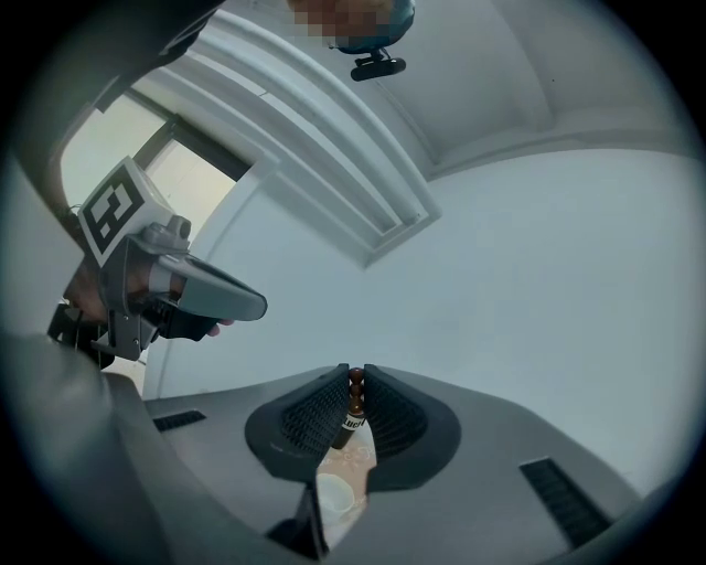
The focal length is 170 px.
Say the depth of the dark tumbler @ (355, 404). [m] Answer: about 0.096 m
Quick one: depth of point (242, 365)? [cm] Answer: about 85.8 cm
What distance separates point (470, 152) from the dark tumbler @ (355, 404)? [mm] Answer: about 2134 mm
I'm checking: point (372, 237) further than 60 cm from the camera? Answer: yes
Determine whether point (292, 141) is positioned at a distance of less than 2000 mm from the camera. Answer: yes
